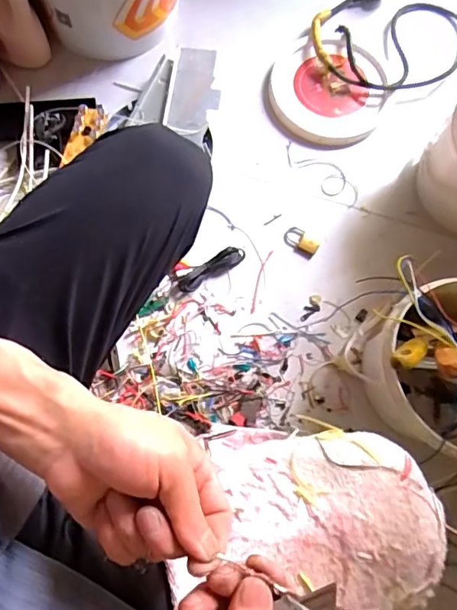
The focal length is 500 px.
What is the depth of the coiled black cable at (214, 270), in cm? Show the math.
Endpoints: (176, 289), (244, 250)
Actual span ≈ 13.1 cm
Span in pixels = √((244 − 176)² + (289 − 250)²) = 78 px
Distance = focal length × actual span ÷ span in pixels = 500 × 13.1 ÷ 78 = 84.0 cm
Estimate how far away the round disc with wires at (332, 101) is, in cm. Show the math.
Endpoints: (264, 95), (386, 95)
Actual span ≈ 22.6 cm
Span in pixels = 386 − 264 = 122 px
Distance = focal length × actual span ÷ span in pixels = 500 × 22.6 ÷ 122 = 92.6 cm
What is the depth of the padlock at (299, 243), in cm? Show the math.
Endpoints: (286, 231), (315, 254)
Actual span ≈ 6.3 cm
Span in pixels = √((315 − 286)² + (254 − 231)²) = 37 px
Distance = focal length × actual span ÷ span in pixels = 500 × 6.3 ÷ 37 = 85.1 cm
